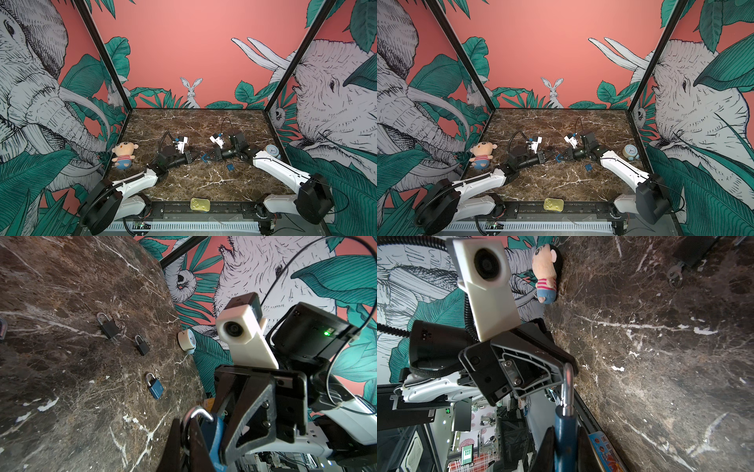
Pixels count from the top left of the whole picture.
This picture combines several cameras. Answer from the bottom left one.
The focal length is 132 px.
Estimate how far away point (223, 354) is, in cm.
69.1
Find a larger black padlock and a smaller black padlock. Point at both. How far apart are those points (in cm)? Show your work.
Larger black padlock: pixel (109, 328), depth ≈ 27.1 cm
Smaller black padlock: pixel (142, 345), depth ≈ 34.7 cm
Difference in the image plane ≈ 5.5 cm
Depth difference = 34.7 - 27.1 = 7.6 cm
Total distance = √(difference in the image plane² + depth difference²) = √(5.5² + 7.6²) = 9.4 cm
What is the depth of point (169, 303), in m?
0.625
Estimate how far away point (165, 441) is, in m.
0.324
